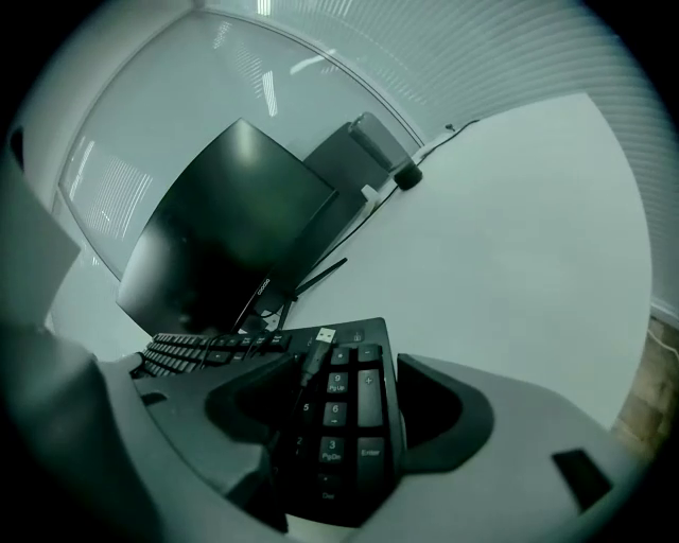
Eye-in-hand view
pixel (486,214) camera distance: 14.3 centimetres.
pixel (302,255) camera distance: 50.5 centimetres.
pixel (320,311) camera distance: 31.7 centimetres.
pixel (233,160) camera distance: 30.7 centimetres.
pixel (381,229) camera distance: 33.3 centimetres.
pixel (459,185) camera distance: 20.9 centimetres.
